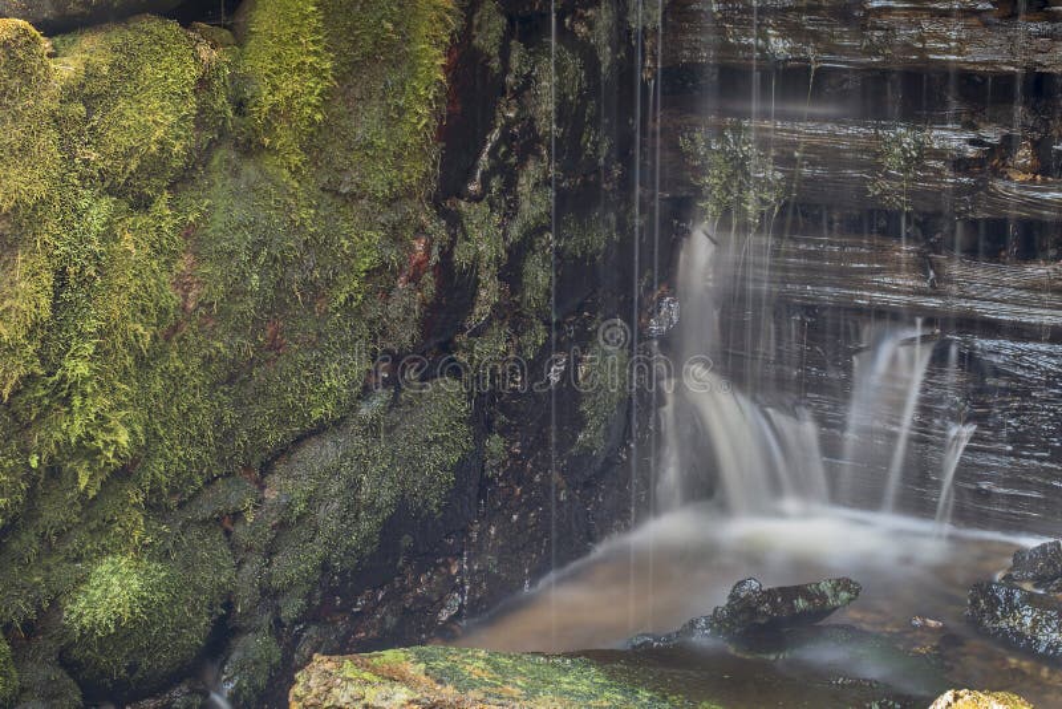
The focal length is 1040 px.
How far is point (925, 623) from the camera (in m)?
5.945
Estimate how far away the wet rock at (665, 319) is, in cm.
741.4
